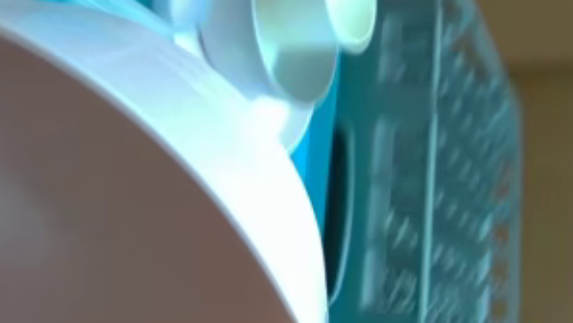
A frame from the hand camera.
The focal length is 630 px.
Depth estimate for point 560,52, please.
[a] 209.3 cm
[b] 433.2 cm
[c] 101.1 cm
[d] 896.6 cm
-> [c]
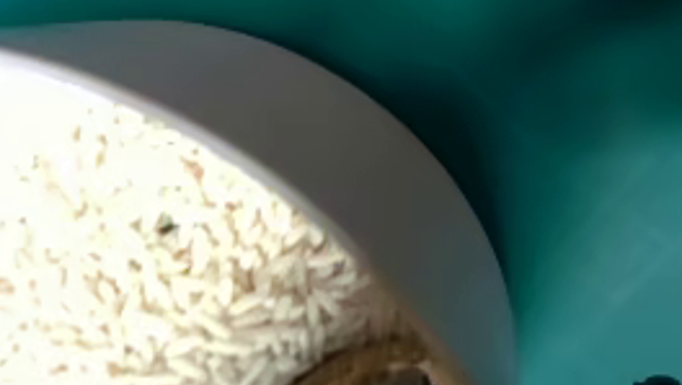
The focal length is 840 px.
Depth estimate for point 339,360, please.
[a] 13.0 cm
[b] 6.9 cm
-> [a]
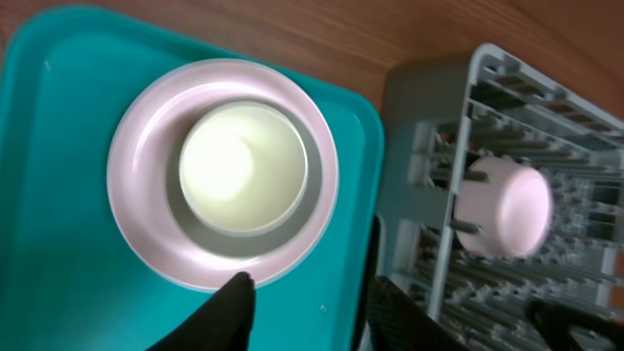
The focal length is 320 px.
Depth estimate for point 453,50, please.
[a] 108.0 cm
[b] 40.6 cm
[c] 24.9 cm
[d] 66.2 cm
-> [b]
